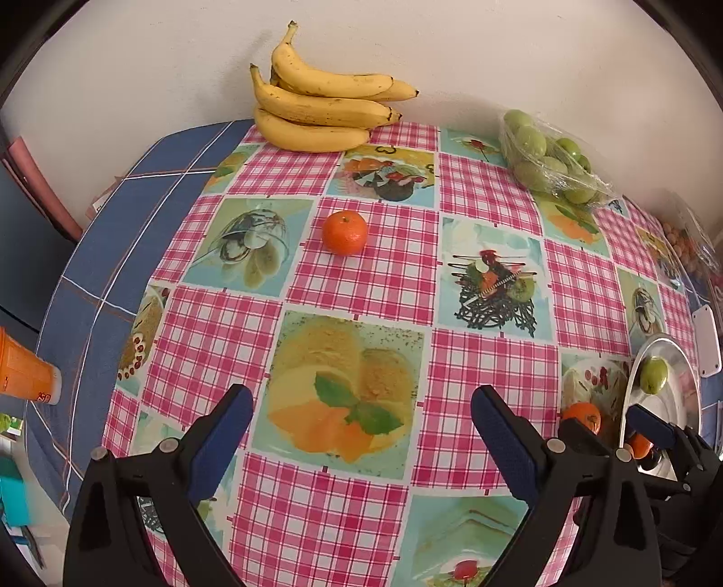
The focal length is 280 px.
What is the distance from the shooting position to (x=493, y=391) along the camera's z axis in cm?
9.9

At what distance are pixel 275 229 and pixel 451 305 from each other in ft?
0.59

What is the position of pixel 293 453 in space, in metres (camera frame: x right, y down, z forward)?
(-0.049, 0.103, 0.177)

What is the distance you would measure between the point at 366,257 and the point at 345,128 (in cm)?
18.5

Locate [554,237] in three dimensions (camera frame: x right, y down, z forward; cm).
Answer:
(22.1, -8.3, 25.2)

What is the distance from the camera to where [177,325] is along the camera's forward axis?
22.0 centimetres

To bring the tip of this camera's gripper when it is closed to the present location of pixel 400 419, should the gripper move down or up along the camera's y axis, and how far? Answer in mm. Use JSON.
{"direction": "down", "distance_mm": 44}

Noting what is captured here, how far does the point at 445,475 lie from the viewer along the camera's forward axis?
168 millimetres

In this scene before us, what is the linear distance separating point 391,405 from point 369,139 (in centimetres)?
33.1

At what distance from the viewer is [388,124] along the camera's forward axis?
1.108ft

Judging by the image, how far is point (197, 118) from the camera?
0.38 m

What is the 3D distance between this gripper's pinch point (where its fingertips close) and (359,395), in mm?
70

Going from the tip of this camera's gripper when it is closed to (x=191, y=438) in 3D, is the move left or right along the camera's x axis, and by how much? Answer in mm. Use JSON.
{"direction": "left", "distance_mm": 53}

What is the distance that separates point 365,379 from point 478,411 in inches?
4.23

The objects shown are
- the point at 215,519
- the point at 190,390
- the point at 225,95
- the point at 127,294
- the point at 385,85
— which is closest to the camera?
the point at 215,519

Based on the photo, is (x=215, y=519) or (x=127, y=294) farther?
(x=127, y=294)

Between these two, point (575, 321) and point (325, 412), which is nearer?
point (325, 412)

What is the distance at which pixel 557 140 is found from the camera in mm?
251

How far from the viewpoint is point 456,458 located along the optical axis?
0.17 metres

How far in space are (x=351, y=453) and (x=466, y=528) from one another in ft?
0.36

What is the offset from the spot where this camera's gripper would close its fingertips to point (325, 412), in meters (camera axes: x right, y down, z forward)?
(-0.025, 0.039, 0.060)

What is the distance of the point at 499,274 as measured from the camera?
235mm

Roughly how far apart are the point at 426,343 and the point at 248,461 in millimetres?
165

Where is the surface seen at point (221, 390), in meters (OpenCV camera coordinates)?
(-0.111, 0.064, 0.196)

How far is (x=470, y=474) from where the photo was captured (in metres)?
0.17

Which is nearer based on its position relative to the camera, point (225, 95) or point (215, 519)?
point (215, 519)

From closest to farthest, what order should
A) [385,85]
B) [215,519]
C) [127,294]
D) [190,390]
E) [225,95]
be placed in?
[215,519] < [190,390] < [127,294] < [385,85] < [225,95]
